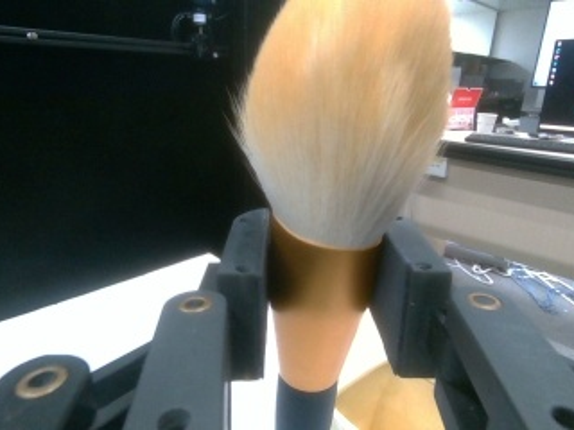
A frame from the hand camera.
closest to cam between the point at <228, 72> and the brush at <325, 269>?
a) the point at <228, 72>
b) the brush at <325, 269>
b
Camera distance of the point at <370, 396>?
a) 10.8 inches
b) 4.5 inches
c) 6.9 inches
a
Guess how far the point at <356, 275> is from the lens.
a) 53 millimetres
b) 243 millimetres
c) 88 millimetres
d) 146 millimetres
c
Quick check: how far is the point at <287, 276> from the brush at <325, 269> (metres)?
0.010 metres
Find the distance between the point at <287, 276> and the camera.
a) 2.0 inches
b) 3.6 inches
b
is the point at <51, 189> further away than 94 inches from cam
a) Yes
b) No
b
